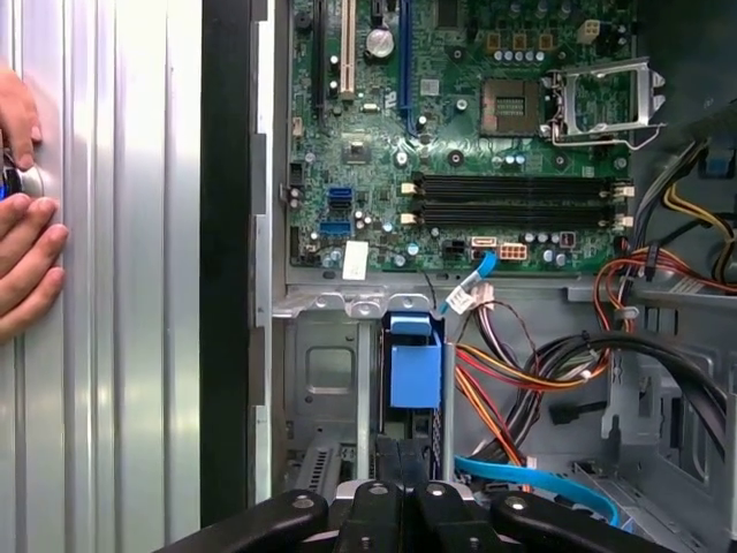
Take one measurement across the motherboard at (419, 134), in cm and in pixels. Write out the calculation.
Real size ≈ 22.2 cm
Opposite edges: (290, 132), (604, 137)
Size in pixels = sqrt((604 - 290)^2 + (137 - 132)^2) = 314 px
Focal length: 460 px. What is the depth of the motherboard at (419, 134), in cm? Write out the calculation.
Depth = focal length * real size / size in pixels = 460 * 22.2 / 314 = 32.5 cm
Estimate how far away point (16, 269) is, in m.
0.33
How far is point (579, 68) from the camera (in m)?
0.31
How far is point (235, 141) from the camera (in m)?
0.17
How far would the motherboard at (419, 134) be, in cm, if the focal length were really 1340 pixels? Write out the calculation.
Depth = focal length * real size / size in pixels = 1340 * 22.2 / 314 = 94.7 cm
